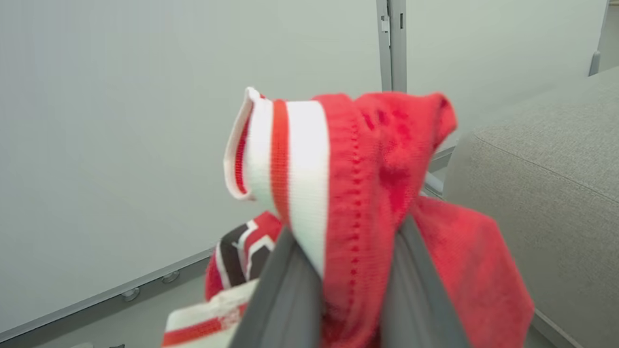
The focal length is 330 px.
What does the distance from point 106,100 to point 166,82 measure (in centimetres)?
9.8

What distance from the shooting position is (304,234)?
0.074m

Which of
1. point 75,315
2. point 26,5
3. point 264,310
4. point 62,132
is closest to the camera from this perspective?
point 264,310

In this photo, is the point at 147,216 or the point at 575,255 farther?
the point at 147,216

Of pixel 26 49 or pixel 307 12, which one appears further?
pixel 307 12

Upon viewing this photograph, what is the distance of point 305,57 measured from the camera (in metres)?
0.681

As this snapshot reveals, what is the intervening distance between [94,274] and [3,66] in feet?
1.342

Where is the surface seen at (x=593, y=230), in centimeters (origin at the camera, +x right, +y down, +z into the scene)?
(33.7, 6.9, 36.8)

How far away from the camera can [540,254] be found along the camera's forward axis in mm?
438

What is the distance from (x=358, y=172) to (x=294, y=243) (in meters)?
0.022

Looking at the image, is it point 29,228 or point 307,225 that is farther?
point 29,228

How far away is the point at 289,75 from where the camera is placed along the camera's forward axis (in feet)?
2.240

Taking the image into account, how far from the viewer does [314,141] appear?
74mm

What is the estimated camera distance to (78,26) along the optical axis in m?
0.511

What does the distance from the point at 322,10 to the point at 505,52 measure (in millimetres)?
615

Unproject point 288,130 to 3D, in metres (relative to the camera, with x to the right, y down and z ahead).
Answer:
(-0.005, -0.010, 0.076)

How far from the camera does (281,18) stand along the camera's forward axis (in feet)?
2.054

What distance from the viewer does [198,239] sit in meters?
0.760

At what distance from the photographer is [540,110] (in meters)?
0.512

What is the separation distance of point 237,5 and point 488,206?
1.806ft

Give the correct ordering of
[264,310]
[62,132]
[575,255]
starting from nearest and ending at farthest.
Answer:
1. [264,310]
2. [575,255]
3. [62,132]

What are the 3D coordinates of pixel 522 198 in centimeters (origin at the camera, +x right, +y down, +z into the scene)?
(30.1, 3.5, 44.8)

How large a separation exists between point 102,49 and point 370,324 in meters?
0.622
